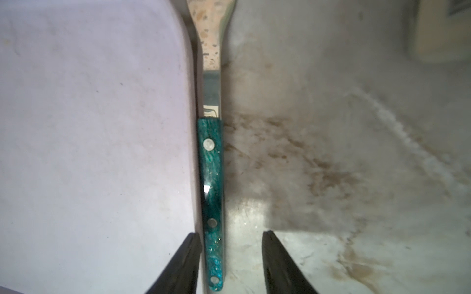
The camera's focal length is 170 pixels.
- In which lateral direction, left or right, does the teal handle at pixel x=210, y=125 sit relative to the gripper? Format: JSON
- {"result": "left"}
